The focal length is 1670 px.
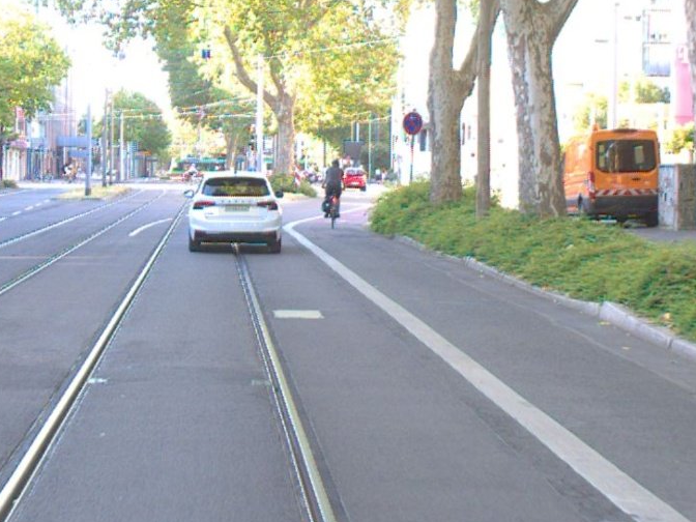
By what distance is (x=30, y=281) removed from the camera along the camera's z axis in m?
21.3

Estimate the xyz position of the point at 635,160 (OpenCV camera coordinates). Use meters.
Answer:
(7.48, -2.53, 44.17)

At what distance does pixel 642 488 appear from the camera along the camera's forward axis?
839cm

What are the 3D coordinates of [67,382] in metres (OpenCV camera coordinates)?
(-1.99, 0.82, 11.85)

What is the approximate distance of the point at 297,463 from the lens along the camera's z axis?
8.77 m

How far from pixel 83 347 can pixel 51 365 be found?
4.01 ft

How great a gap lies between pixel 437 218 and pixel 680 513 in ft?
89.0

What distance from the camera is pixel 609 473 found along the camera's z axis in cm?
874

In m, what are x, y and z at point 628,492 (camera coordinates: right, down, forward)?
(1.36, 1.07, 8.32)

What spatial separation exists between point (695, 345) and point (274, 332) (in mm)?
3743

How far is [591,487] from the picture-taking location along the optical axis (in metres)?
8.44

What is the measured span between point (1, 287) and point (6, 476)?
1252 cm

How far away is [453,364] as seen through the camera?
1325cm

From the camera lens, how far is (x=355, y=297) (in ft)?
64.8

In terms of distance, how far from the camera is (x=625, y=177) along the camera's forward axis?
44.3 metres

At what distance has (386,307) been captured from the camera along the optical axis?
60.7ft
